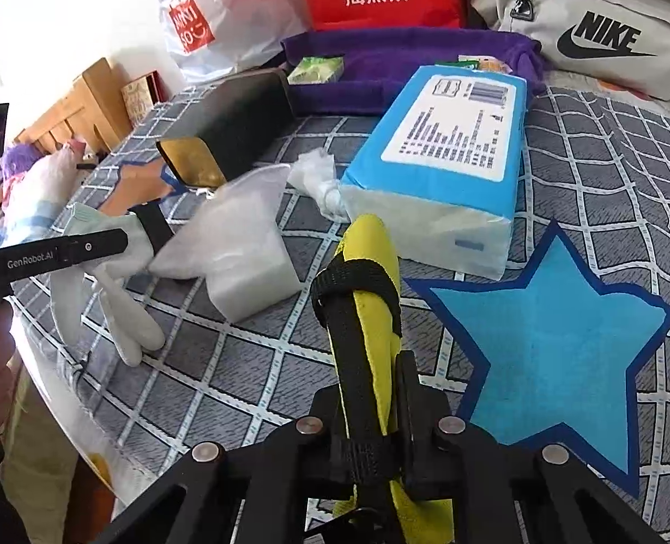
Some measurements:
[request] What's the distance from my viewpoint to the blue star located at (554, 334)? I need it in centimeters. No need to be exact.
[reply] About 14 centimeters
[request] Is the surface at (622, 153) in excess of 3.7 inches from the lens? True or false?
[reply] True
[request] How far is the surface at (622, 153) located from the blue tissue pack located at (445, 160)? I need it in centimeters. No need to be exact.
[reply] About 19 centimeters
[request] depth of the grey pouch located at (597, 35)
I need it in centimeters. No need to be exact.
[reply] About 24 centimeters
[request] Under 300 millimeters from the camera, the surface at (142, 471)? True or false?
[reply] True
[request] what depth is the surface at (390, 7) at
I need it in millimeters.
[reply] About 363 millimeters
